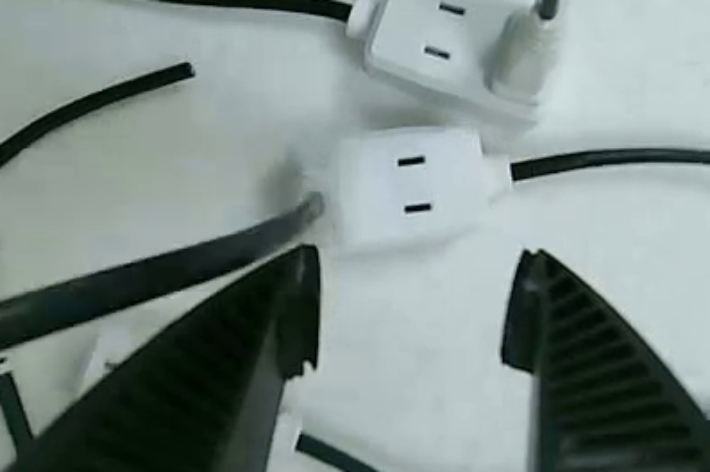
the white rectangular two-slot outlet socket real-world length:
0.049 m
width across the white rectangular two-slot outlet socket:
0.029 m
the white rectangular two-slot outlet socket observed depth:
0.200 m
